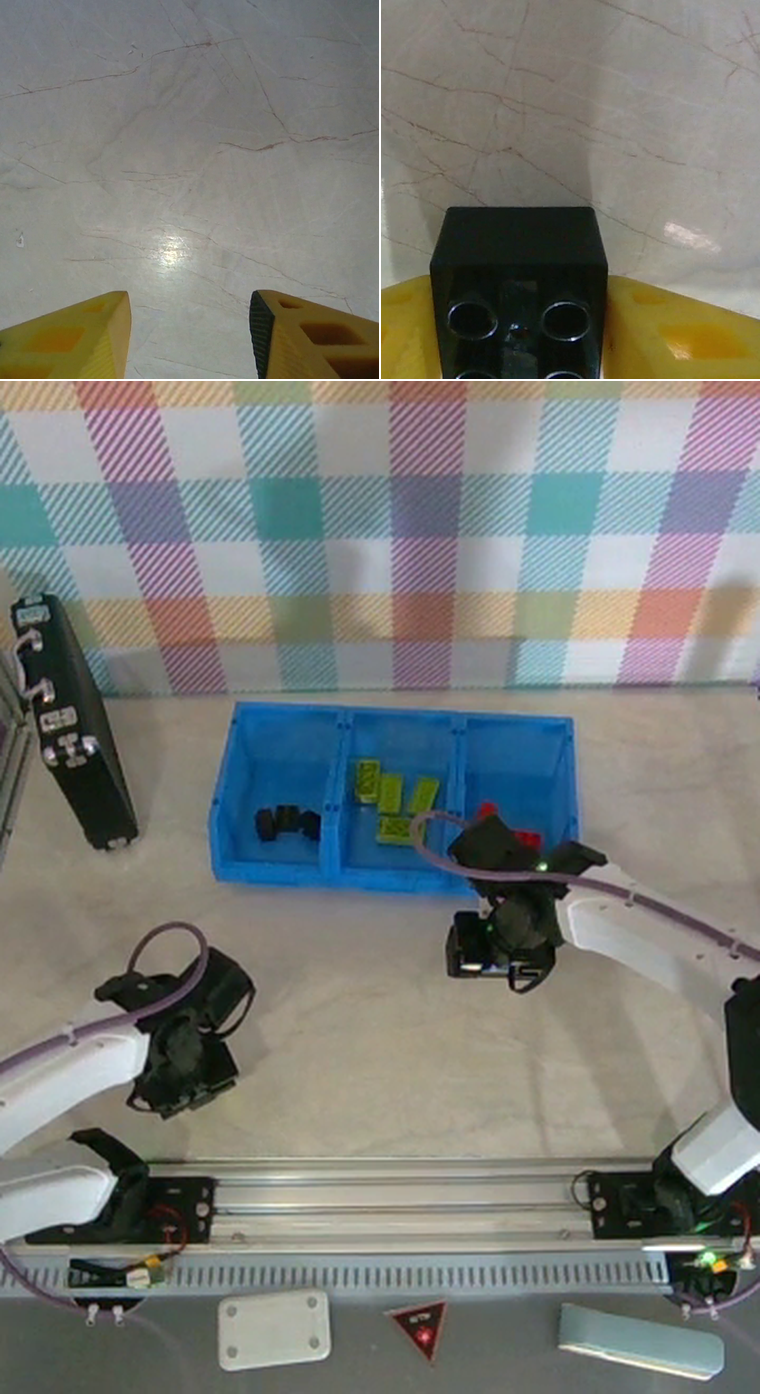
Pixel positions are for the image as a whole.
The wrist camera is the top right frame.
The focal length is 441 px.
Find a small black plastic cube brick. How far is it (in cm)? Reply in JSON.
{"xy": [520, 249], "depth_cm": 8.1}
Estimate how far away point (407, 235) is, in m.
0.097
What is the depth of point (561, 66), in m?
0.082
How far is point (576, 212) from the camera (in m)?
0.092
